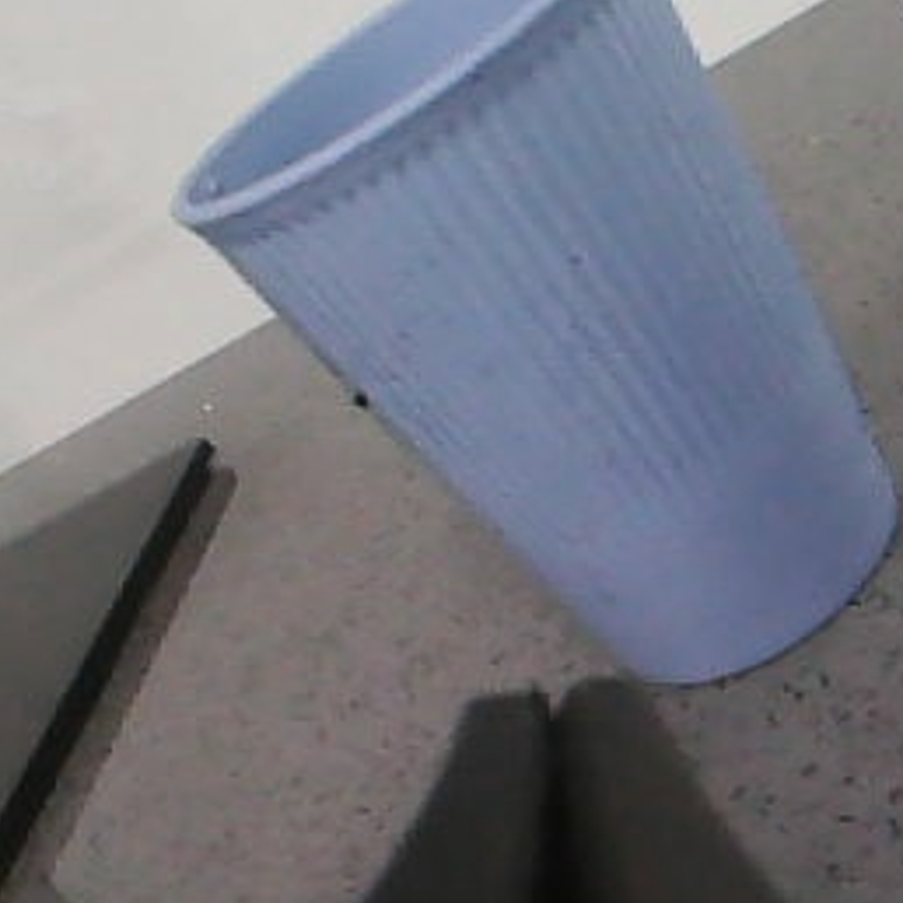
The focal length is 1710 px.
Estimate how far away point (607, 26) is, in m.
0.228
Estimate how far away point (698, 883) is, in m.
0.086
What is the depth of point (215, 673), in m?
0.385
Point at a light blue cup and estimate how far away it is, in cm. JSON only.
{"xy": [544, 295], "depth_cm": 23.0}
